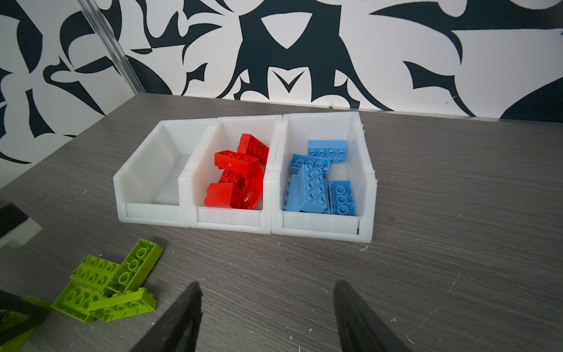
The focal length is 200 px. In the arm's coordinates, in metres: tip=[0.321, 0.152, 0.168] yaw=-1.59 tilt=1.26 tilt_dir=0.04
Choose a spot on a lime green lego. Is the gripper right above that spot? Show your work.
Lime green lego: at (94, 273)
Going straight down, the gripper lands at: (294, 343)
Error right in the image ≈ -0.261 m
Error up in the image ≈ 0.074 m
Image right, in the arm's axes = (cos(yaw), sin(yaw)) = (cos(-1.59), sin(-1.59)) = (-0.019, -1.000)
Image up, in the arm's axes = (-sin(yaw), cos(yaw)) = (1.000, -0.019)
Move = error right × image right + error up × image up = -0.261 × (-0.019, -1.000) + 0.074 × (1.000, -0.019) = (0.079, 0.260) m
Goal = tip + move = (0.321, 0.152) + (0.079, 0.260) = (0.400, 0.412) m
Distance to move = √(0.079² + 0.260²) = 0.272 m
Lined up (within 0.02 m)? 0.272 ≥ 0.02, so no
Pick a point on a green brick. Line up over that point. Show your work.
Green brick: at (130, 276)
Going straight down, the gripper lands at: (294, 343)
Error right in the image ≈ -0.203 m
Error up in the image ≈ 0.066 m
Image right, in the arm's axes = (cos(yaw), sin(yaw)) = (cos(-1.59), sin(-1.59)) = (-0.019, -1.000)
Image up, in the arm's axes = (-sin(yaw), cos(yaw)) = (1.000, -0.019)
Move = error right × image right + error up × image up = -0.203 × (-0.019, -1.000) + 0.066 × (1.000, -0.019) = (0.070, 0.202) m
Goal = tip + move = (0.321, 0.152) + (0.070, 0.202) = (0.391, 0.354) m
Distance to move = √(0.070² + 0.202²) = 0.214 m
Lined up before the move (within 0.02 m)? 0.214 ≥ 0.02, so no
